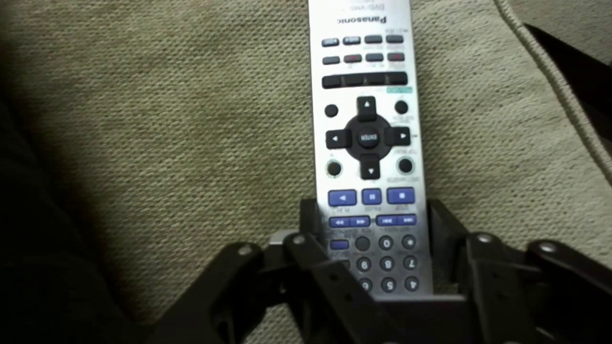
**Tell me how far into the scene pixel (291, 17) sits, measured from the camera. Measure in mm. Leave out the unit.**
206

**Which object has the greater depth, pixel (411, 314) or the silver remote at (368, 138)?**
silver remote at (368, 138)

**Give me the range from the camera to pixel (418, 298). Measure in mm. Leave out the unit.**
97

**Find the real distance, not the image one, between the silver remote at (368, 138) and pixel (411, 314). Measure in mm. Leave out the unit.**
86

**i need the depth for pixel (59, 134)
Measure in mm. Leave out the unit.**
198

**What is the distance between the camera and pixel (412, 57)? Measure in mm. Leave out the unit.**
166

**Looking at this photo, what's the depth of pixel (491, 192)? Measure in mm. Leave out the unit.**
187

**Depth of pixel (6, 163) from the viewer? Measure in mm. Leave out the unit.**
140

